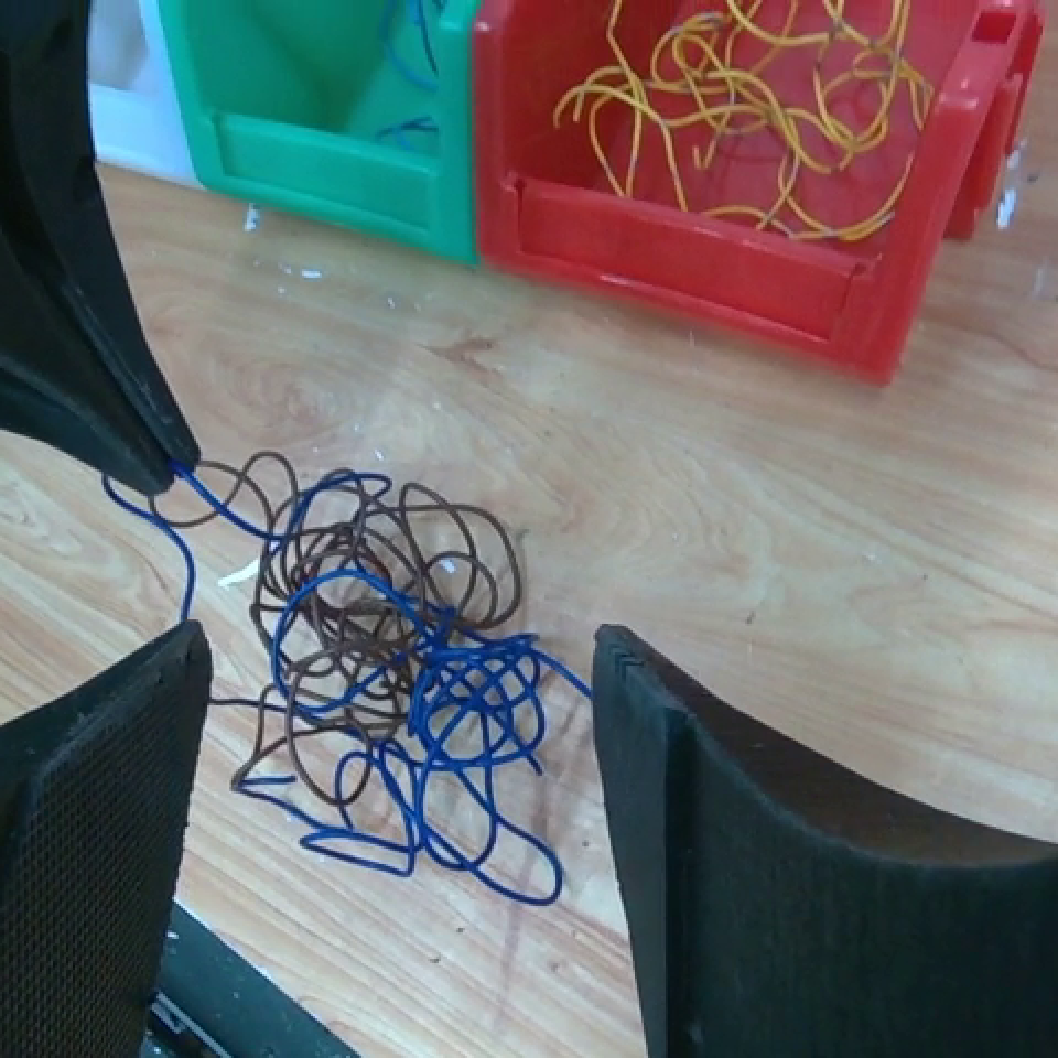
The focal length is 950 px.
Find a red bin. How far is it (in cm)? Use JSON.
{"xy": [823, 296], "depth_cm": 22.3}
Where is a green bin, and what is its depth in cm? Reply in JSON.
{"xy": [309, 100], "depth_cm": 35.0}
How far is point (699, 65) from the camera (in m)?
0.29
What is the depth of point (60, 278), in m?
0.17
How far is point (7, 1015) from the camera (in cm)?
7.8
